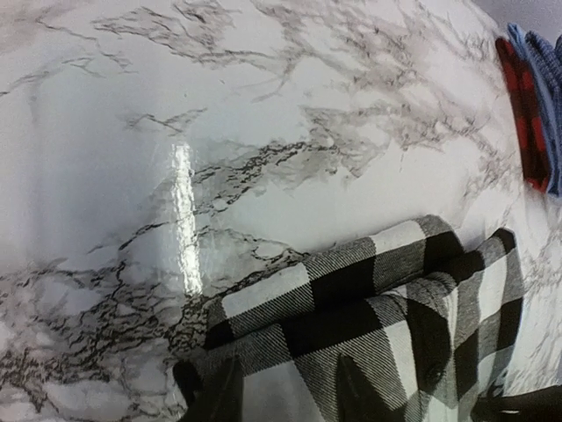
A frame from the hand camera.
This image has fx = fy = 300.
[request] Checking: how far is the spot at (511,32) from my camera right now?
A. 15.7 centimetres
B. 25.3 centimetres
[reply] B.
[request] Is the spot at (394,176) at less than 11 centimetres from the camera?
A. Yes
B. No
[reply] B.
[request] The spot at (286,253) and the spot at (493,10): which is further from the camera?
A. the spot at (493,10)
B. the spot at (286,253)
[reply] A.
